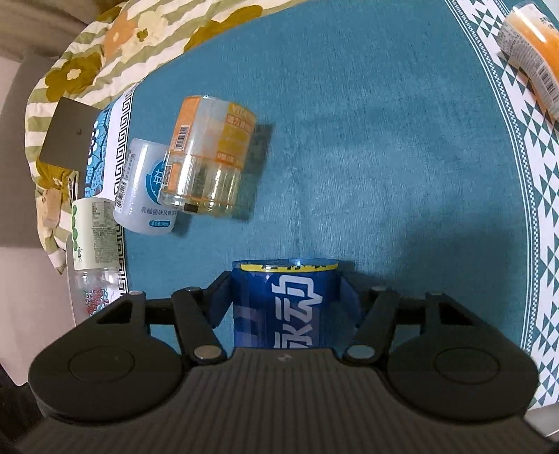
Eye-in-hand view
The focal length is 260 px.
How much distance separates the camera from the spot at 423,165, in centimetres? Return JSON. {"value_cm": 15.4}
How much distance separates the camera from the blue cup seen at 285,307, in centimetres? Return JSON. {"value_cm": 11.2}
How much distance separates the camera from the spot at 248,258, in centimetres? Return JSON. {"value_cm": 20.3}
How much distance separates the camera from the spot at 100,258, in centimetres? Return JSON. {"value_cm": 24.0}
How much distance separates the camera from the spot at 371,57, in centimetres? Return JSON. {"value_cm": 17.1}
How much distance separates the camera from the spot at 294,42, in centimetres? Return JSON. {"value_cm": 20.0}
